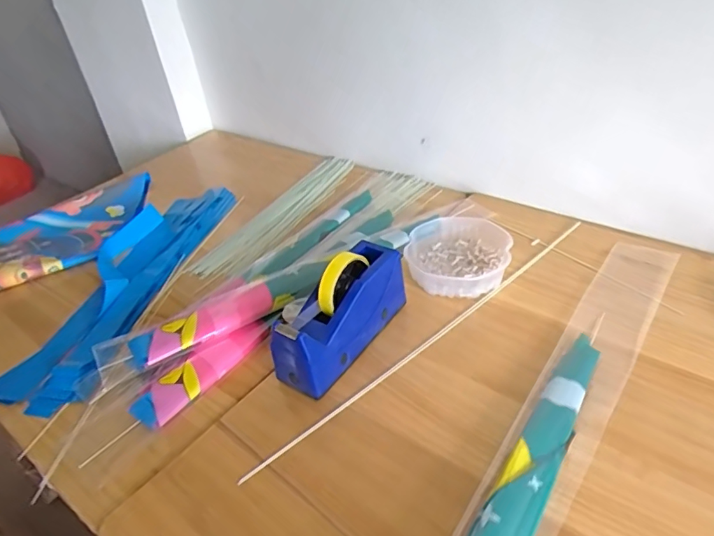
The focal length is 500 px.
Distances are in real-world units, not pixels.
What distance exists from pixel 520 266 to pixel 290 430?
41.8 centimetres

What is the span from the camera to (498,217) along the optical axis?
0.869 m

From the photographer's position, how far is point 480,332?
26.21 inches

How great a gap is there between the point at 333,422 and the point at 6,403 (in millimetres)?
466

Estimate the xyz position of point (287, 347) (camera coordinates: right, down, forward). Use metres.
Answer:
(-0.079, 0.090, 0.570)

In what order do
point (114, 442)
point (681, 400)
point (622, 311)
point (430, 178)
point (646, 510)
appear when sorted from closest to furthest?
point (646, 510) < point (681, 400) < point (114, 442) < point (622, 311) < point (430, 178)

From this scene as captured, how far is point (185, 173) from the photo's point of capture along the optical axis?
139.6 centimetres

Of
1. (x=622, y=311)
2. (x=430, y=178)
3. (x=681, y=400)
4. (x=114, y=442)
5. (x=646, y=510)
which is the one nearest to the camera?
(x=646, y=510)

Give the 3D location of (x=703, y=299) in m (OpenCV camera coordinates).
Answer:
(0.460, 0.042, 0.653)

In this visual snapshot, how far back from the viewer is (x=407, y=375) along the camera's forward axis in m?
0.624

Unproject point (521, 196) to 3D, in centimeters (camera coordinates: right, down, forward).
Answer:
(29.6, -12.8, 89.0)

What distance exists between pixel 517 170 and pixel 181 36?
95.2cm

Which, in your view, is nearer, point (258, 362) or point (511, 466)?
point (511, 466)

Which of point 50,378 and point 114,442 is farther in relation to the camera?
point 50,378

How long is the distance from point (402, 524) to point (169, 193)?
1097 millimetres

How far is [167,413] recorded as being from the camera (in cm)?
61.6

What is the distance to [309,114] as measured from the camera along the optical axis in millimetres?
1225

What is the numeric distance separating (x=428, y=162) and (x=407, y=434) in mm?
610

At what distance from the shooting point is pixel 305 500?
51.0cm

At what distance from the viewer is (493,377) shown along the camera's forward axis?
0.612 meters

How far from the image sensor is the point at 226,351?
683mm

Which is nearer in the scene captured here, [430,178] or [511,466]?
[511,466]

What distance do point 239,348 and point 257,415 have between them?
0.386 feet
